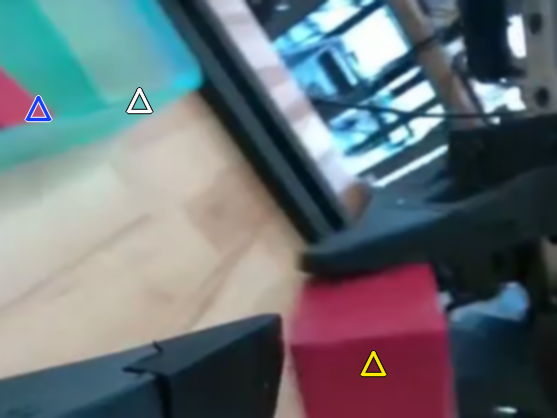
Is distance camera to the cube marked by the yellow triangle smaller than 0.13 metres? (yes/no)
yes
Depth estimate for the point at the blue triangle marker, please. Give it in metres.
0.295 metres
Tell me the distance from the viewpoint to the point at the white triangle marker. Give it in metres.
0.302 metres
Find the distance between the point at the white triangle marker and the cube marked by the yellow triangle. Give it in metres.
0.244 metres
